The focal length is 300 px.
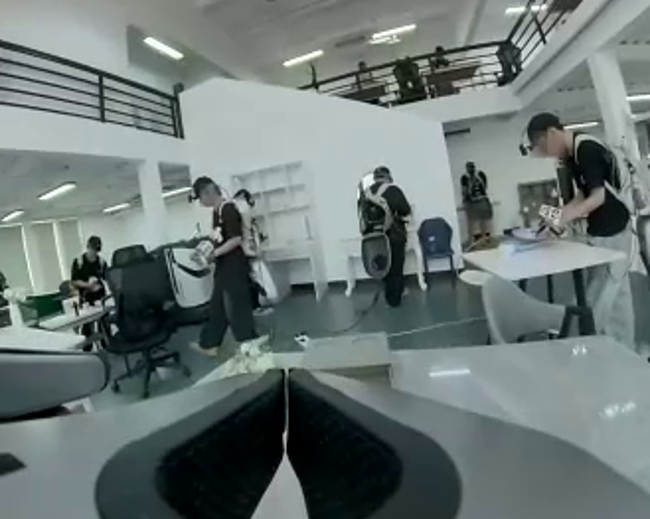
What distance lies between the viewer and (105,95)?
3118mm

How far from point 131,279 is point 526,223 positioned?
21.796ft

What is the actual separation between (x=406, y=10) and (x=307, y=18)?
2474 mm

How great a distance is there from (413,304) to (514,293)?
2143 millimetres

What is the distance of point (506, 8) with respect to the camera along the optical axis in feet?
16.722

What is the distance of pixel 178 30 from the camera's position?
4276mm

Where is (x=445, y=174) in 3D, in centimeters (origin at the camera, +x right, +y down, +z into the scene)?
(158.6, -107.1, 368.7)

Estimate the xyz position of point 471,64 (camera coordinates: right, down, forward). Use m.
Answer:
(2.923, -3.640, 4.786)

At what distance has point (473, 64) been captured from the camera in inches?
187.35

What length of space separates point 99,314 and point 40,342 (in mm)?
1412

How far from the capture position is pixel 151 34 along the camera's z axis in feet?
12.378

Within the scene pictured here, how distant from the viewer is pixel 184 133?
164.71 inches

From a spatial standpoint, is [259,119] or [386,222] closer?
[386,222]

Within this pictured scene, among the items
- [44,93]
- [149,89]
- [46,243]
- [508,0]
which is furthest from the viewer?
[46,243]

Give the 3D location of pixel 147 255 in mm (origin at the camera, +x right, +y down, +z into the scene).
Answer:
(-1571, -6, 2364)

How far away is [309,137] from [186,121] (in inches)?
82.51

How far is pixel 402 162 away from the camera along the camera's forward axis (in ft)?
12.302

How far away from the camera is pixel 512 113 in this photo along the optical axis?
462.8 cm

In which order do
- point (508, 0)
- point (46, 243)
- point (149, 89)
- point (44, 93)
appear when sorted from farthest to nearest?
point (46, 243), point (508, 0), point (149, 89), point (44, 93)

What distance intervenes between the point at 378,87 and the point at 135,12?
181.78 inches

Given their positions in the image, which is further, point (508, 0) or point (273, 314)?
point (508, 0)

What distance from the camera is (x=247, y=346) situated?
0.868 meters

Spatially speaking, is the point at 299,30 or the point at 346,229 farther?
the point at 299,30
